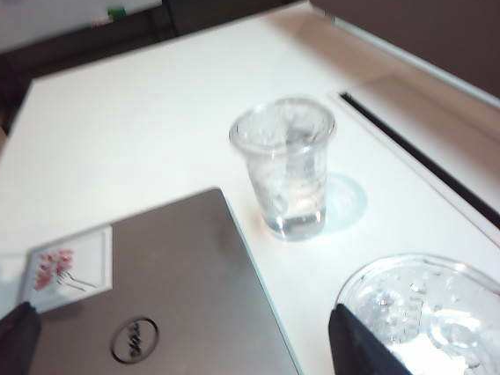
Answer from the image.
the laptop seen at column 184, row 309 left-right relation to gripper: Left.
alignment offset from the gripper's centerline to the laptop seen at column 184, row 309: Left by 1.1 inches, then down by 8.2 inches.
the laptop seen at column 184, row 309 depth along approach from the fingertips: 6.6 inches.
